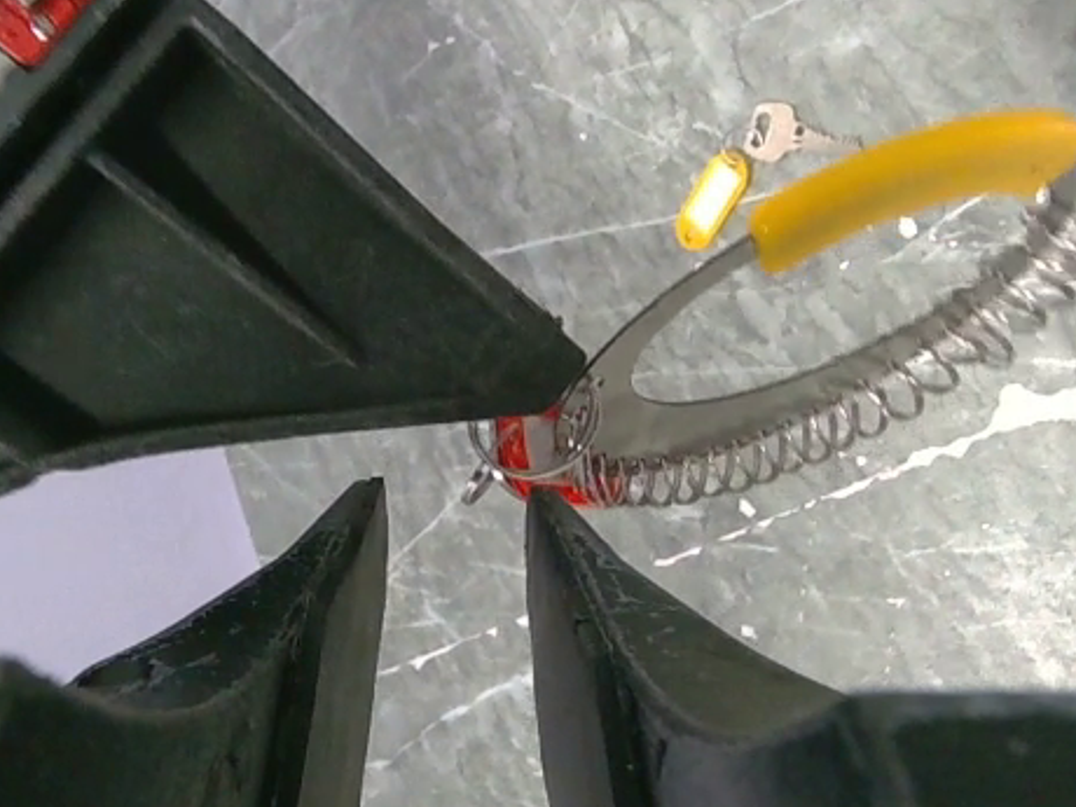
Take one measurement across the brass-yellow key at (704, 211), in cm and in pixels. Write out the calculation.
Real size: about 5.0 cm
Edge pixels: (681, 247), (743, 153)
Size in pixels = sqrt((743 - 681)^2 + (247 - 153)^2) = 113 px
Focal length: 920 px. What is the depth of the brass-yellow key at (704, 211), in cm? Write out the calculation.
Distance from the camera = focal length * real size / size in pixels = 920 * 5.0 / 113 = 40.7 cm
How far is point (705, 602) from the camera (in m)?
0.44
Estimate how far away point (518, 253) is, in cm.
51.1
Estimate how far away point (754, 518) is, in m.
0.42
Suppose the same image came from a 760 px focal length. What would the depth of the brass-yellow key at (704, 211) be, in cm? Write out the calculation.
Distance from the camera = focal length * real size / size in pixels = 760 * 5.0 / 113 = 33.6 cm
